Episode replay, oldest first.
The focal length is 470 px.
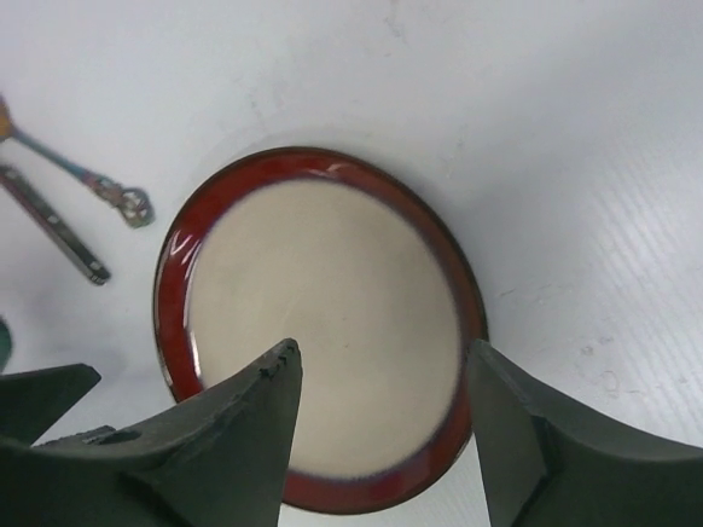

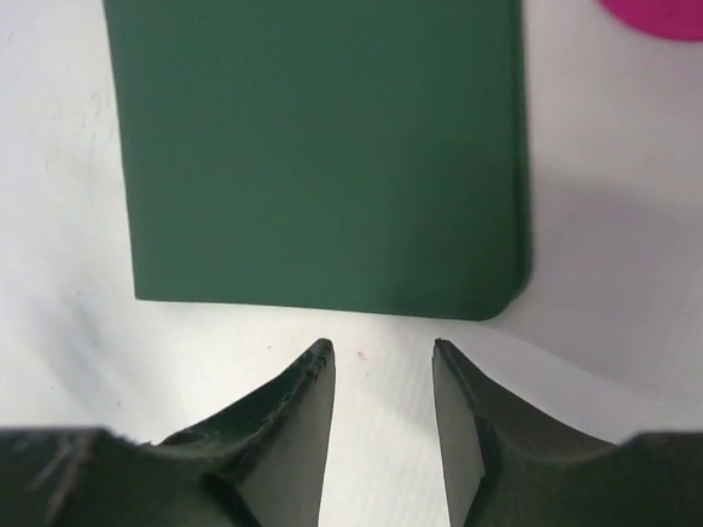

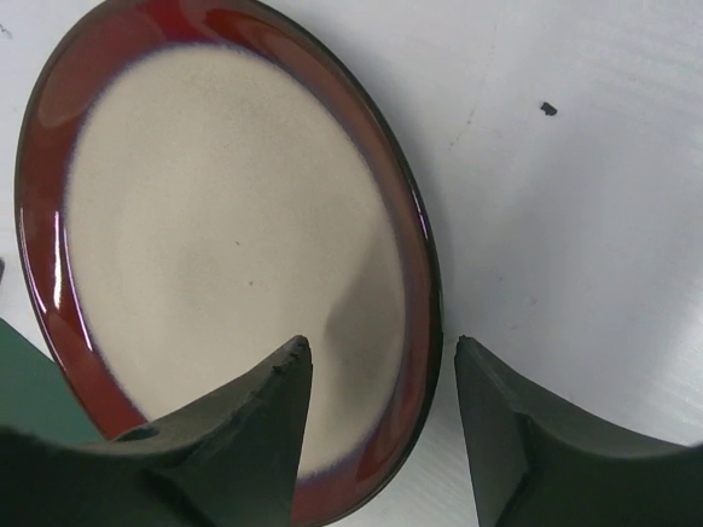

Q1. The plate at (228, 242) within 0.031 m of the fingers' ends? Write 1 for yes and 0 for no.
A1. 0

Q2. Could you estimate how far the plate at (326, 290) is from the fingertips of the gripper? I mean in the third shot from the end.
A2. Something like 0.122 m.

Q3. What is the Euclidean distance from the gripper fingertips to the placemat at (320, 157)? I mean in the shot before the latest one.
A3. Estimated at 0.080 m.

